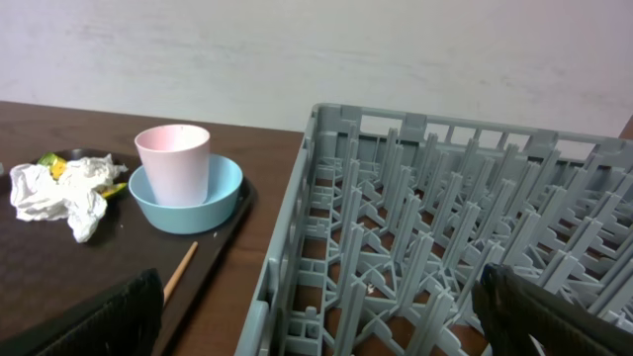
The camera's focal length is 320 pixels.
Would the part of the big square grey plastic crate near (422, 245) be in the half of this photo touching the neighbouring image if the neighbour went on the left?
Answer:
No
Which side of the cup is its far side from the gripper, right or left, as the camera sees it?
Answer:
Left
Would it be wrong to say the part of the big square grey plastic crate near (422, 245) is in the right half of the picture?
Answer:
No
